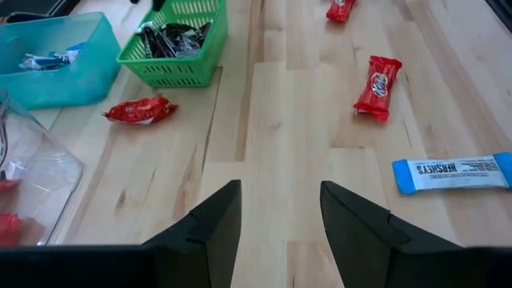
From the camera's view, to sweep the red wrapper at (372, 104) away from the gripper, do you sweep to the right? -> yes
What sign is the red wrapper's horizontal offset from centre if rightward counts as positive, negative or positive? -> positive
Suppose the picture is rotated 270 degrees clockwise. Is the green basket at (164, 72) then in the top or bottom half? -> bottom
